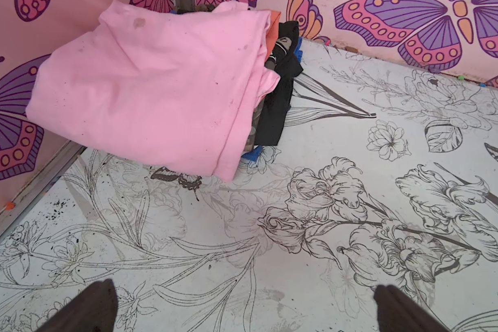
[INFO] wrist-cam TCP alignment to the dark garment at (288, 67) (meters; use signs: + is left and up): [-0.062, 0.002]
[INFO] axial distance tip to the dark garment at (288, 67) (meters): 0.330
